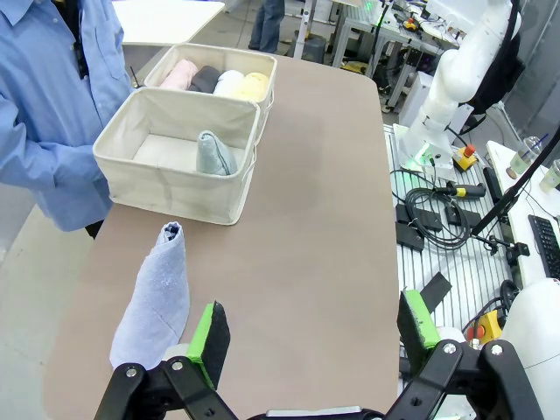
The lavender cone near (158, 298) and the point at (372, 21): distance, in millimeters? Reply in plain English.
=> Measured point to point, the lavender cone near (158, 298) and the point at (372, 21) are 2331 mm apart.
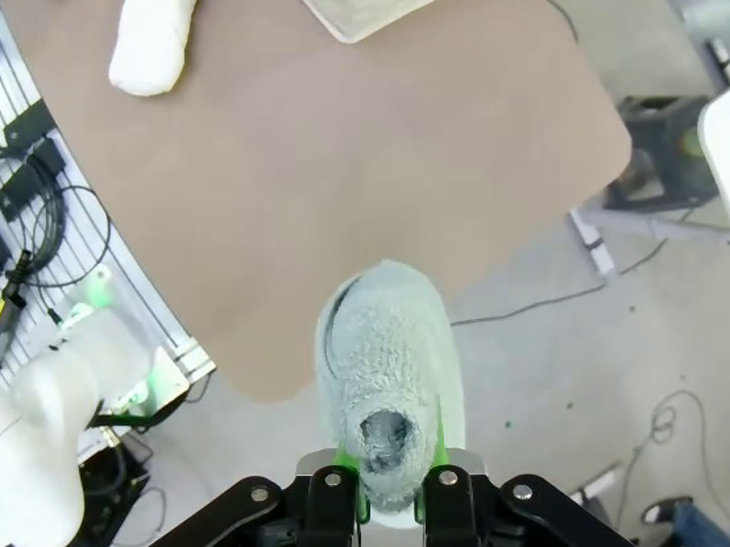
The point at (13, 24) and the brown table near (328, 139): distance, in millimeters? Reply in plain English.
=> Measured point to point, the point at (13, 24) and the brown table near (328, 139) are 502 mm apart.
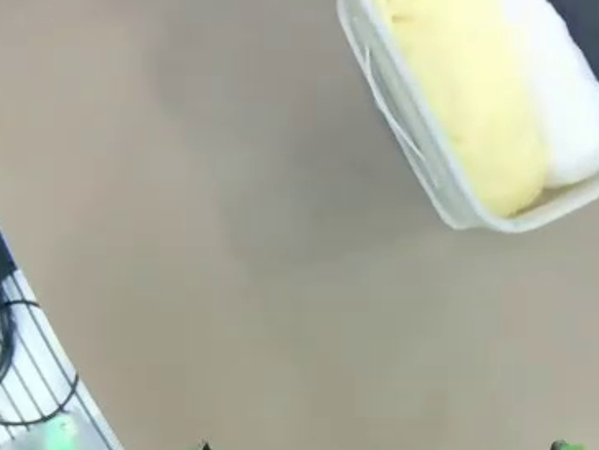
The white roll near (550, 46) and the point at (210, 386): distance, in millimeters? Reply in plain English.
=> Measured point to point, the white roll near (550, 46) and the point at (210, 386) are 378 mm apart.
